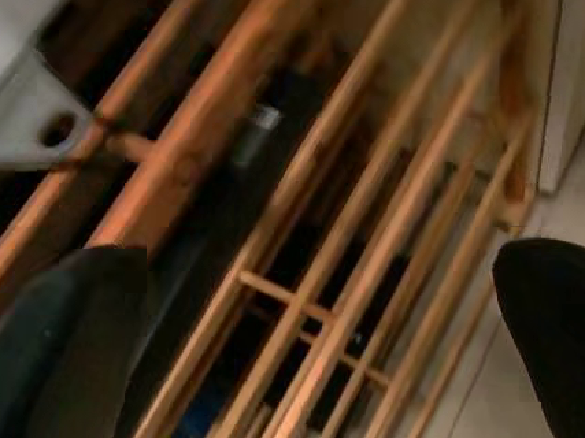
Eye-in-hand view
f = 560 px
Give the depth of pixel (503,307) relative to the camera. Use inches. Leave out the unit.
3.9

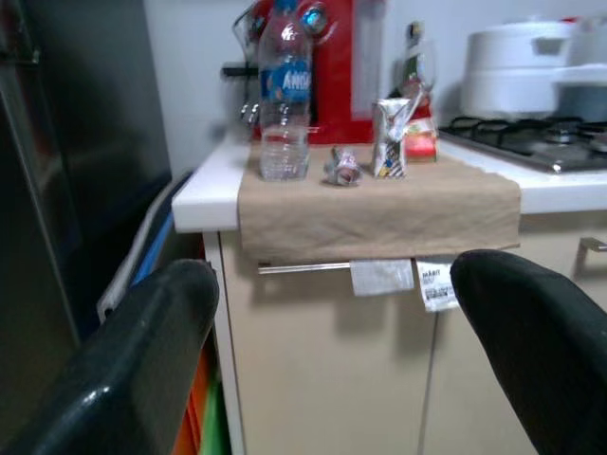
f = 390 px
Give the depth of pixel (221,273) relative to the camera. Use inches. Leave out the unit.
18.6

